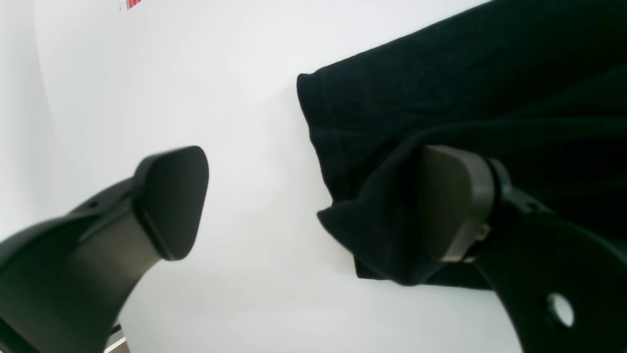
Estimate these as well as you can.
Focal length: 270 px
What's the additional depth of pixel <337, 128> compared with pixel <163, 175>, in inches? 2.4 inches
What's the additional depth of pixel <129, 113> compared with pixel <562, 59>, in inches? 5.3 inches
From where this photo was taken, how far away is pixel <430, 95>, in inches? 4.8 inches
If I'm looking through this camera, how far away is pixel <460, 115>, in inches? 4.7 inches
